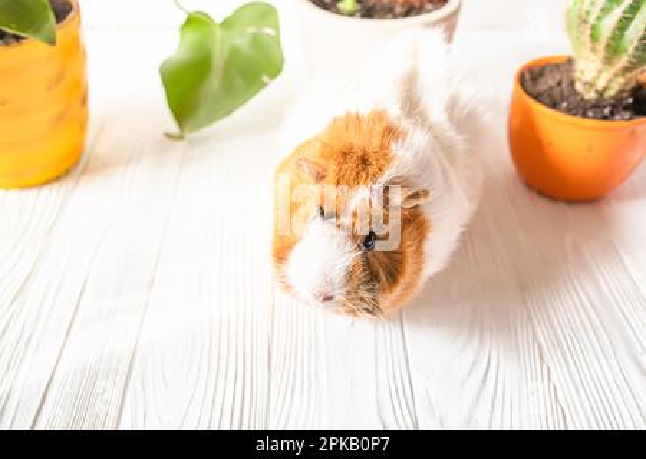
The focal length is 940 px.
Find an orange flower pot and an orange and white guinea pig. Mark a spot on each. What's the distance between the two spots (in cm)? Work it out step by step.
Orange flower pot: pixel (570, 147), depth ~ 70.4 cm
Orange and white guinea pig: pixel (379, 181), depth ~ 57.1 cm
Difference across the image ~ 15.5 cm
Depth difference = 70.4 - 57.1 = 13.3 cm
Total distance = sqrt(difference across the image**2 + depth difference**2) = sqrt(15.5**2 + 13.3**2) = 20.4 cm
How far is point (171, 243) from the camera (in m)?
0.70
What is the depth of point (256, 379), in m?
0.61
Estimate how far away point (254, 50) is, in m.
0.72
